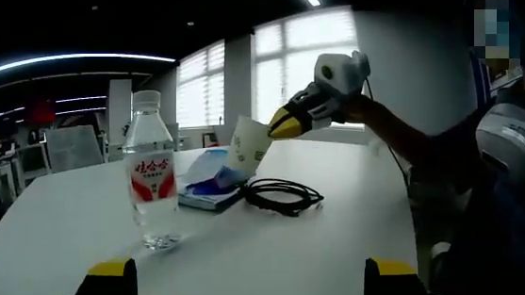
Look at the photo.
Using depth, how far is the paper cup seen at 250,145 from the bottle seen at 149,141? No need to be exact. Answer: Roughly 16 centimetres in a straight line.
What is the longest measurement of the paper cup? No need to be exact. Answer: around 8 centimetres
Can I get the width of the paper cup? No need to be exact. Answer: I'd put it at 5 centimetres.
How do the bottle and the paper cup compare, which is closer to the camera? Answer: The bottle is closer to the camera.
